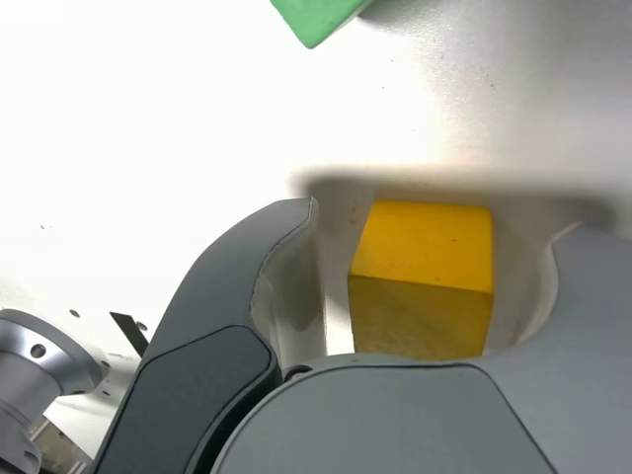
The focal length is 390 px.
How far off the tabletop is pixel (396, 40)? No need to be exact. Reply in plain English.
Measured up from the tabletop, pixel (396, 40) is at 0 millimetres.

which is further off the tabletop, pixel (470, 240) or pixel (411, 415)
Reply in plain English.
Of pixel (470, 240) and pixel (411, 415), pixel (411, 415) is higher.

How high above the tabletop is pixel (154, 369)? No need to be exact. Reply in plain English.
Pixel (154, 369) is 92 millimetres above the tabletop.

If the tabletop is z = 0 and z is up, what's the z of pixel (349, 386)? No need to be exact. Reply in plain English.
Pixel (349, 386) is 89 millimetres above the tabletop.

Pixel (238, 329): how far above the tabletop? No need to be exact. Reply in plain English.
Relative to the tabletop, the height of pixel (238, 329) is 80 millimetres.

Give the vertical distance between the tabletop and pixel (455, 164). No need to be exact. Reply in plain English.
Measured up from the tabletop, pixel (455, 164) is at 0 millimetres.

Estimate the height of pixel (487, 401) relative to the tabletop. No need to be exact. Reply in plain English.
Relative to the tabletop, the height of pixel (487, 401) is 86 millimetres.

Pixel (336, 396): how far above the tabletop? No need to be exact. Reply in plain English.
Measured up from the tabletop, pixel (336, 396) is at 91 millimetres.

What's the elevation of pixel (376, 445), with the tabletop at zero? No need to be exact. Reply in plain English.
Relative to the tabletop, the height of pixel (376, 445) is 96 millimetres.

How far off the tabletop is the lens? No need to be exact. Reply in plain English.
The lens's height over the tabletop is 119 millimetres.

